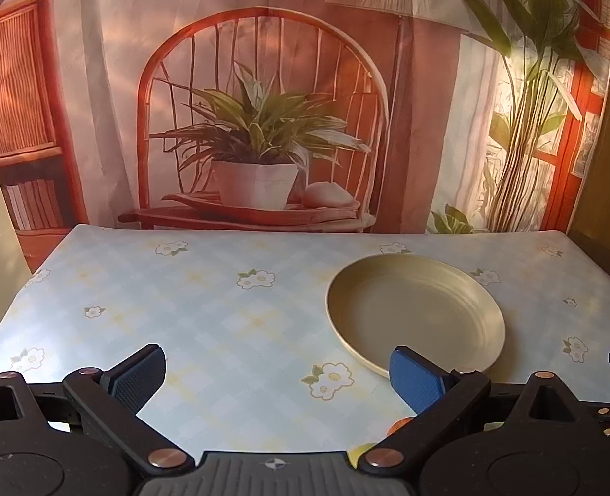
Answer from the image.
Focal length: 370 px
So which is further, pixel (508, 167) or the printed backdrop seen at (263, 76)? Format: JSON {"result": "pixel (508, 167)"}
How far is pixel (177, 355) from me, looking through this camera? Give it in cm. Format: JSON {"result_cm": 32.9}
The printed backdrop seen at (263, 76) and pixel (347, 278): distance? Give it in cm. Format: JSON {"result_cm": 32.7}
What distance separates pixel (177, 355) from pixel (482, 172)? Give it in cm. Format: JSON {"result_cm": 60.9}
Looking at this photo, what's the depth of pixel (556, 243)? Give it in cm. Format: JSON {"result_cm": 57.2}
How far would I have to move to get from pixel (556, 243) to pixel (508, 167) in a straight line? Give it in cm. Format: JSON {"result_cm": 17.2}
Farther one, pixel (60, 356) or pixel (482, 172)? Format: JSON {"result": "pixel (482, 172)"}
